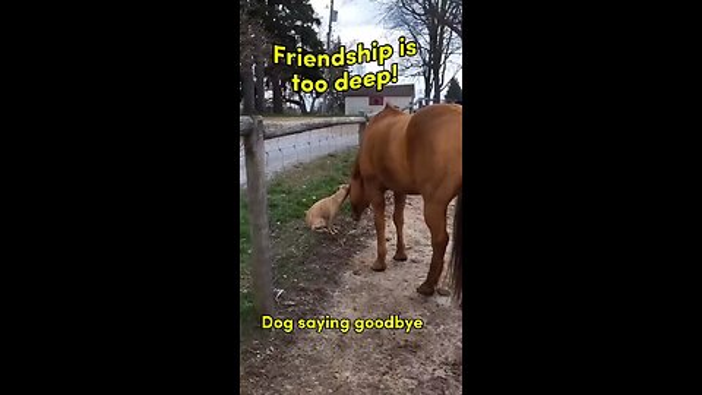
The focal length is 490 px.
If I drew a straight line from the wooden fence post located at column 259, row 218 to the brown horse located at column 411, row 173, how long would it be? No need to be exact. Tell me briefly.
Approximately 131 cm.

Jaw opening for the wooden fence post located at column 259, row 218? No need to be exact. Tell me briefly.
About 12 cm, judging by the image.

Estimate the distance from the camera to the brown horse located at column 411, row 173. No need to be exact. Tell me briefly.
Somewhere near 402 cm.

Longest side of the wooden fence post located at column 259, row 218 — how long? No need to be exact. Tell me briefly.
I'd say 136 cm.

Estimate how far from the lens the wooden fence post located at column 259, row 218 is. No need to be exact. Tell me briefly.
It's 348 cm away.

